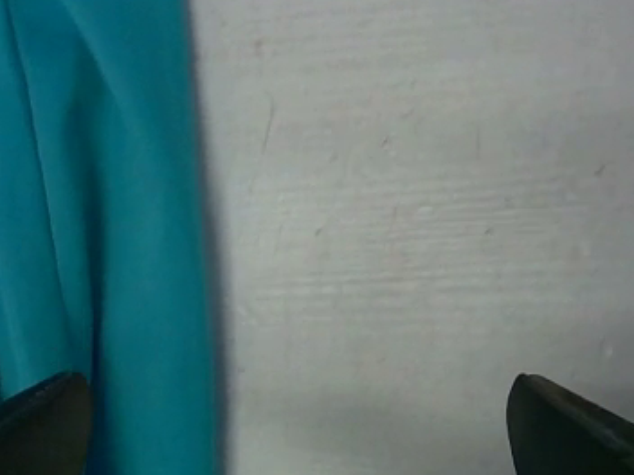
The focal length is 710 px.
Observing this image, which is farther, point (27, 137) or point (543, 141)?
point (27, 137)

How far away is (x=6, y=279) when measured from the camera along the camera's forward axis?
0.803 ft

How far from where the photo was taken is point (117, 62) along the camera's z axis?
240 mm

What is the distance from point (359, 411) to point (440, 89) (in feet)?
0.337

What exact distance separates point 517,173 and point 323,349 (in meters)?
0.080

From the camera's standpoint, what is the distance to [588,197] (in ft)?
0.675

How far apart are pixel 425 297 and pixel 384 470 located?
0.179 feet

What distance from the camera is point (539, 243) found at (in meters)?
0.208

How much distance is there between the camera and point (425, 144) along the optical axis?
0.729 ft

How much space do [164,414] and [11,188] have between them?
9.8 cm

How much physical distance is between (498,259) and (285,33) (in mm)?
103

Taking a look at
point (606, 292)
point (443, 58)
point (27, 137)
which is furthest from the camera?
point (27, 137)

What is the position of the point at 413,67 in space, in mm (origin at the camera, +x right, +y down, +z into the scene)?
(30, -53, 226)

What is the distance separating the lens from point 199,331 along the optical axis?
0.227 meters

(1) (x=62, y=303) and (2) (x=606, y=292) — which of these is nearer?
(2) (x=606, y=292)

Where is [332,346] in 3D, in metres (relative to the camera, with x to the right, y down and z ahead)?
(0.005, 0.035, 0.224)

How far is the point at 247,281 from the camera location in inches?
9.25

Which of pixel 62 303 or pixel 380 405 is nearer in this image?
pixel 380 405

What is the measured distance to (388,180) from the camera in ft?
0.737

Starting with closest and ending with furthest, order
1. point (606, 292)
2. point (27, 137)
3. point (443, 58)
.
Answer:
point (606, 292) → point (443, 58) → point (27, 137)

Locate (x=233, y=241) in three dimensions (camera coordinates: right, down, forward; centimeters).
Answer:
(-2.8, 0.2, 23.8)

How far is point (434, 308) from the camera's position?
0.215 m

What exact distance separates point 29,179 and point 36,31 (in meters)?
0.052
